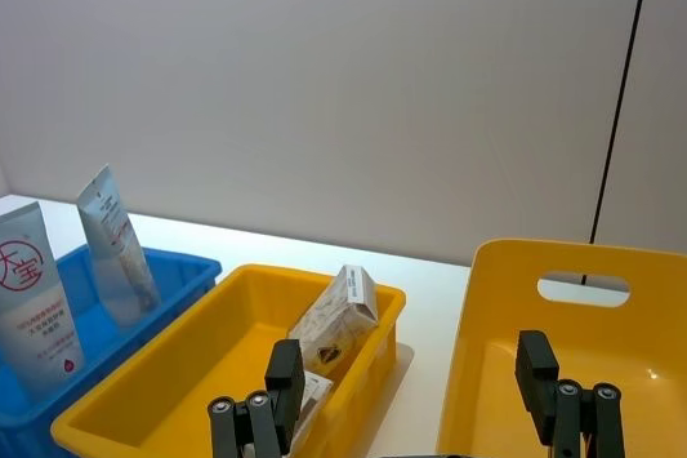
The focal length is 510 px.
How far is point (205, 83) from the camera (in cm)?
65.2
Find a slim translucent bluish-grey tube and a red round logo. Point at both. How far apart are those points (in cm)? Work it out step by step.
Slim translucent bluish-grey tube: pixel (115, 243), depth ≈ 44.4 cm
Red round logo: pixel (17, 266), depth ≈ 36.5 cm
Gap in the image plane ≈ 3.6 cm
Depth gap = 44.4 − 36.5 = 7.9 cm
Total distance = √(gap in the image plane² + depth gap²) = √(3.6² + 7.9²) = 8.7 cm
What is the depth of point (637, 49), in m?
0.48
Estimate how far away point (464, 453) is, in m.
0.39
